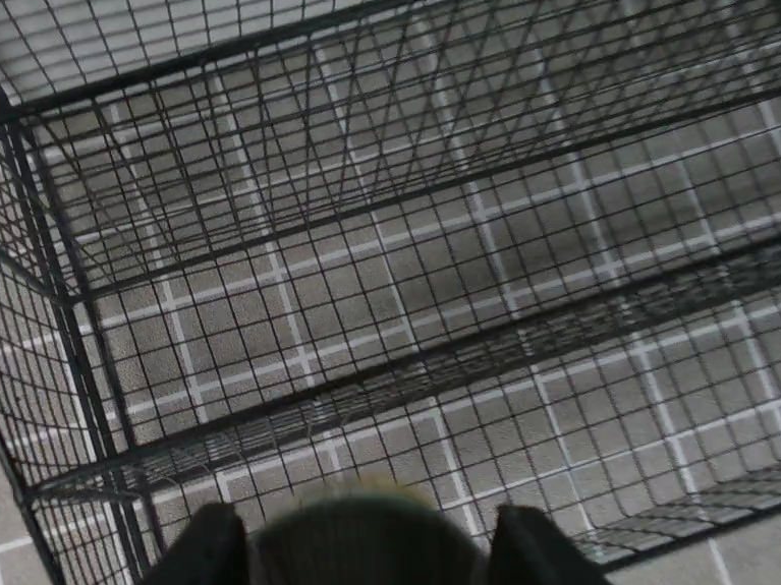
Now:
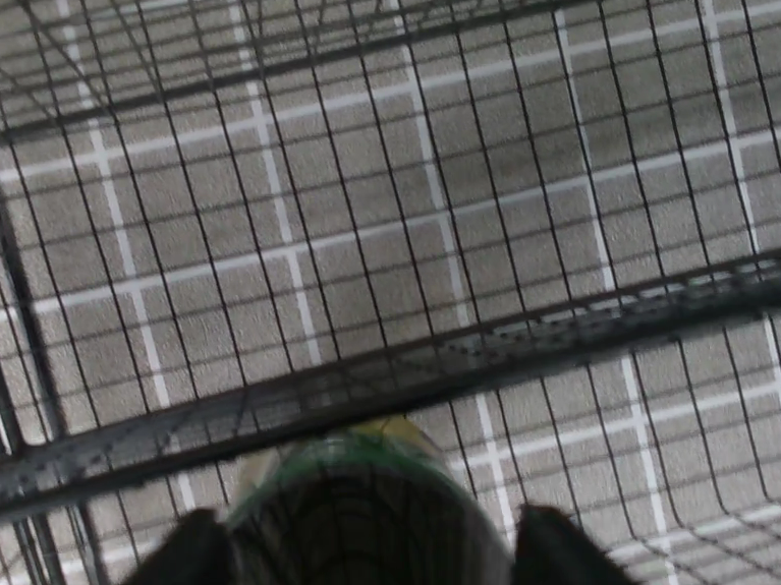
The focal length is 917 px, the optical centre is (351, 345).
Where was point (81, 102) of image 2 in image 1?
[162, 262]
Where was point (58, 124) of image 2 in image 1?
[148, 277]
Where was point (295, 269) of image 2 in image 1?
[305, 360]
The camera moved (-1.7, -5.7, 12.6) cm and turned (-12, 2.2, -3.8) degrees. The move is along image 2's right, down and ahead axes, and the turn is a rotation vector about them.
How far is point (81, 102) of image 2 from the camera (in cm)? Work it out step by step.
In image 1: (162, 262)
Lens distortion: small
Corrected for the turn = (162, 262) rotated by (12, -2.2, 3.8) degrees = (129, 46)
Disparity in y = 46 - 102 = -56 px
Pixels from centre = 46 - 345 = -299 px
Depth = (focal length * move down - pixels from centre * move ahead) / disparity = (917 * (-5.7) - (-299) * 12.6) / (-56) = (-5226.9 - (-3767.4)) / (-56) = -1459.5 / (-56) = 26.1 cm
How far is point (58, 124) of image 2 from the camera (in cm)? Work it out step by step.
In image 1: (148, 277)
Lens distortion: small
Corrected for the turn = (148, 277) rotated by (12, -2.2, 3.8) degrees = (113, 61)
Disparity in y = 61 - 124 = -63 px
Pixels from centre = 61 - 345 = -284 px
Depth = (focal length * move down - pixels from centre * move ahead) / disparity = (917 * (-5.7) - (-284) * 12.6) / (-63) = (-5226.9 - (-3578.4)) / (-63) = -1648.5 / (-63) = 26.2 cm
